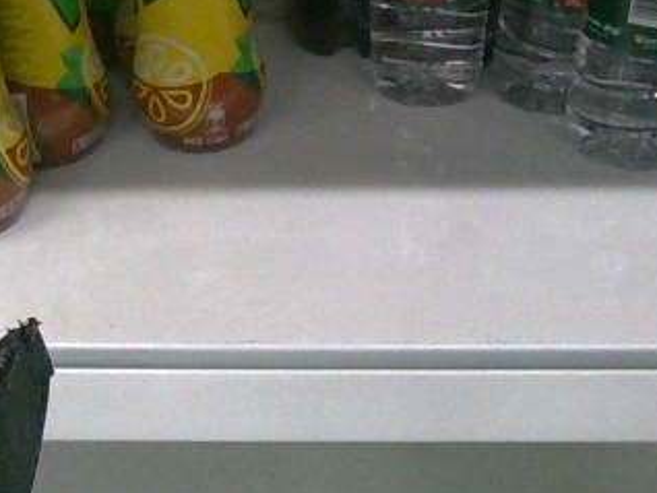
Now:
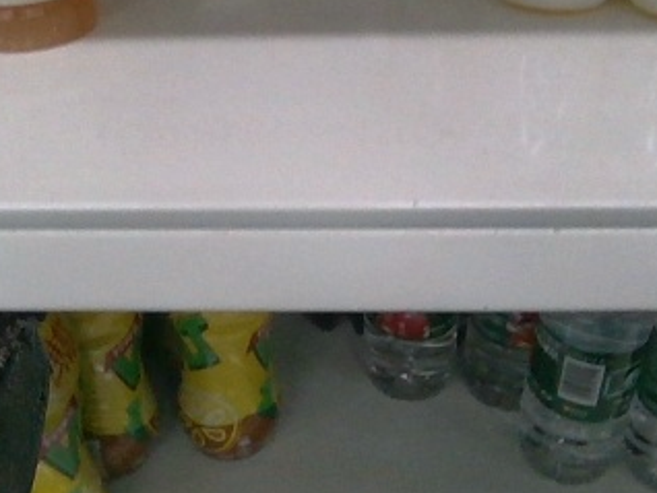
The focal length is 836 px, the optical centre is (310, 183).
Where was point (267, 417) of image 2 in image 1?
[247, 87]
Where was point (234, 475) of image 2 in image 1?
[204, 164]
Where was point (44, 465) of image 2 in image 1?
out of view
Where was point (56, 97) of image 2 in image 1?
out of view
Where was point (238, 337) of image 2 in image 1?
out of view
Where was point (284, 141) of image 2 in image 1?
out of view
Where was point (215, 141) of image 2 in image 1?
out of view
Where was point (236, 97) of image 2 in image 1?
out of view
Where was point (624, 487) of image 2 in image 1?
out of view
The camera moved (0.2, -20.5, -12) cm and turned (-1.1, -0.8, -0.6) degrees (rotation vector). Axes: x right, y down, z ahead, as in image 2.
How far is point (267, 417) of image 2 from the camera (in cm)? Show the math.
Same point in image 1: (247, 87)
Lens distortion: small
Without the rotation = (247, 87) rotated by (1.1, 0.8, 0.6) degrees = (260, 70)
Disparity in y = 70 - 417 = -347 px
Pixels from centre = 70 - 183 = -113 px
Depth = (focal length * move down - pixels from centre * move ahead) / disparity = (836 * (-20.5) - (-113) * (-12)) / (-347) = (-17138 - 1356) / (-347) = -18494 / (-347) = 53.3 cm
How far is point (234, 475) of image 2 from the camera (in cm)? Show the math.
Same point in image 1: (204, 164)
Lens distortion: small
Without the rotation = (204, 164) rotated by (1.1, 0.8, 0.6) degrees = (216, 147)
Disparity in y = 147 - 475 = -328 px
Pixels from centre = 147 - 183 = -36 px
Depth = (focal length * move down - pixels from centre * move ahead) / disparity = (836 * (-20.5) - (-36) * (-12)) / (-328) = (-17138 - 432) / (-328) = -17570 / (-328) = 53.6 cm
